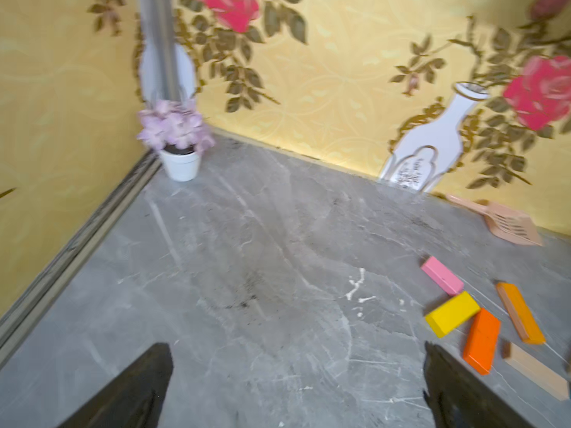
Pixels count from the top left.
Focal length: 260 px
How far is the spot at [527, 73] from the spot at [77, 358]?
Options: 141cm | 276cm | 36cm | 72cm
72cm
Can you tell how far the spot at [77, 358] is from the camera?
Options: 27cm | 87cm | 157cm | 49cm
27cm
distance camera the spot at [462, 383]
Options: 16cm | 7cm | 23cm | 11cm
7cm
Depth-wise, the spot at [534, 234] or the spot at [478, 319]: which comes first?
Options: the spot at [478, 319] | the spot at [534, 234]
the spot at [478, 319]
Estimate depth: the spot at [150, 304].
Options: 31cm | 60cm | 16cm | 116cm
31cm
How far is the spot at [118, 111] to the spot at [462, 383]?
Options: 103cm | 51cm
51cm
